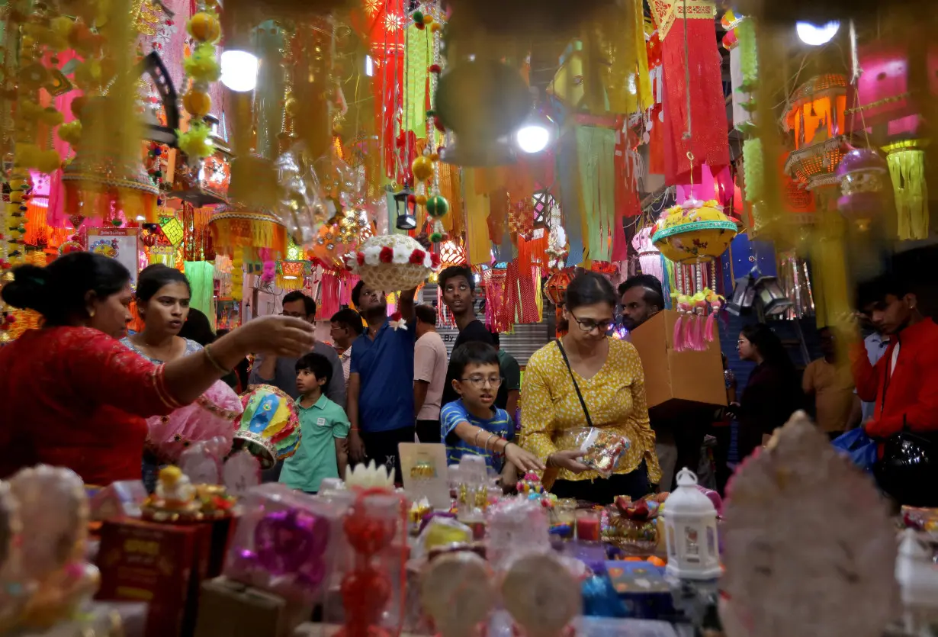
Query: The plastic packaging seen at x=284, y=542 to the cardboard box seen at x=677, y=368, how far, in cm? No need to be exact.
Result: Around 193 cm
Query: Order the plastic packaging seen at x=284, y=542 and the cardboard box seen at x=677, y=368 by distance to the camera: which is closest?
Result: The plastic packaging
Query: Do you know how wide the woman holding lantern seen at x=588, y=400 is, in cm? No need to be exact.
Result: Around 40 cm
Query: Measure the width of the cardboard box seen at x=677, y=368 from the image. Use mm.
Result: Around 402 mm
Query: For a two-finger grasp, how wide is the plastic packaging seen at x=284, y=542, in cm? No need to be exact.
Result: Around 17 cm
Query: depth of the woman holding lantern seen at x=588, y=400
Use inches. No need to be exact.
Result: Around 93 in
